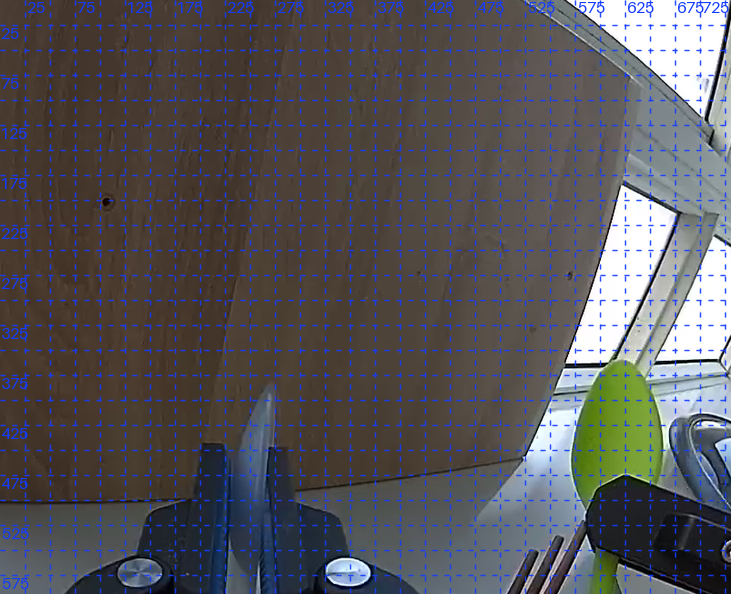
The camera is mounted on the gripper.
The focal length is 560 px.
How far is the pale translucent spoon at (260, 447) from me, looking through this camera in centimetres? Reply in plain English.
The camera sees the pale translucent spoon at (260, 447) at a depth of 11.5 centimeters.
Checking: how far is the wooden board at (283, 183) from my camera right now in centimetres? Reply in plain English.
The estimated depth of the wooden board at (283, 183) from the camera is 32.6 centimeters.
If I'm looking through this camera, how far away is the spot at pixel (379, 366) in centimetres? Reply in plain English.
The camera is separated from the spot at pixel (379, 366) by 41.9 centimeters.
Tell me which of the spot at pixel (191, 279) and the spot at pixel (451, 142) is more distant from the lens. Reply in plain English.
Between the spot at pixel (191, 279) and the spot at pixel (451, 142), the one lying at greater depth is the spot at pixel (451, 142).
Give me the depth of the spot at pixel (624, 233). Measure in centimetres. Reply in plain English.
The camera depth at the spot at pixel (624, 233) is 78.2 centimeters.
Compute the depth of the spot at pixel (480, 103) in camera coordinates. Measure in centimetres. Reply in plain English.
From the viewpoint of this photo, the spot at pixel (480, 103) is 38.6 centimeters away.
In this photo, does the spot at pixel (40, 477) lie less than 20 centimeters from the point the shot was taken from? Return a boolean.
False
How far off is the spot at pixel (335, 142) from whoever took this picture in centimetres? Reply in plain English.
Measured from the camera, the spot at pixel (335, 142) is 33.4 centimeters away.
